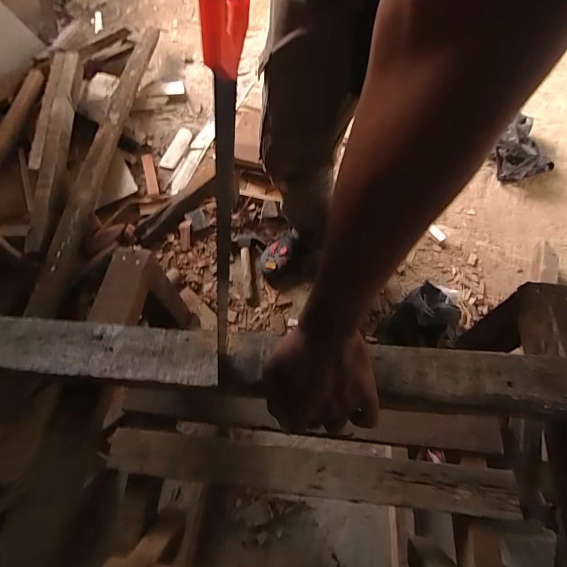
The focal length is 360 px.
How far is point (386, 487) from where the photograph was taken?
0.50m

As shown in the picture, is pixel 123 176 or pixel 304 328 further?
pixel 123 176

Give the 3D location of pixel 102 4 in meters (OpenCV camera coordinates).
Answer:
(-0.938, -1.444, 1.872)

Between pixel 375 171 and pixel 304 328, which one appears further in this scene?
pixel 304 328

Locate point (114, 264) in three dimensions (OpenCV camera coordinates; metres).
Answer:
(-0.220, -0.025, 0.469)

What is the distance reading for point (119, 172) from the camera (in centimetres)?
122.3

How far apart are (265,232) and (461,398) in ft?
2.96

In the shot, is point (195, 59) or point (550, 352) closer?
point (550, 352)

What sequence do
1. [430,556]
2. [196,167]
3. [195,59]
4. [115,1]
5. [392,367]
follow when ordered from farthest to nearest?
1. [115,1]
2. [195,59]
3. [196,167]
4. [430,556]
5. [392,367]

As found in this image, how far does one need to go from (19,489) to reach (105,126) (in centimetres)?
108.3

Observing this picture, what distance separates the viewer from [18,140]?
46.78 inches

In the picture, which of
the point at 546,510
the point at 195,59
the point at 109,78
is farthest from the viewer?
the point at 195,59

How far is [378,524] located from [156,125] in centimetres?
146.1

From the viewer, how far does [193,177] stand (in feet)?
4.14

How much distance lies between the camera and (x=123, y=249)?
48.3cm

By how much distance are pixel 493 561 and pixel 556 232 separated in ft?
3.82

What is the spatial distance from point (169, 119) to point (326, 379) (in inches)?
54.63

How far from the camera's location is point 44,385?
0.89m

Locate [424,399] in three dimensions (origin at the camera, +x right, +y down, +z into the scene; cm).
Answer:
(13.6, 11.2, 35.0)

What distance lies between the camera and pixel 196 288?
1.05m

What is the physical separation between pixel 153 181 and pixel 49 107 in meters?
0.40

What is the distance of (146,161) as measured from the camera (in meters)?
1.27

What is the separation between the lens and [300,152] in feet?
2.01
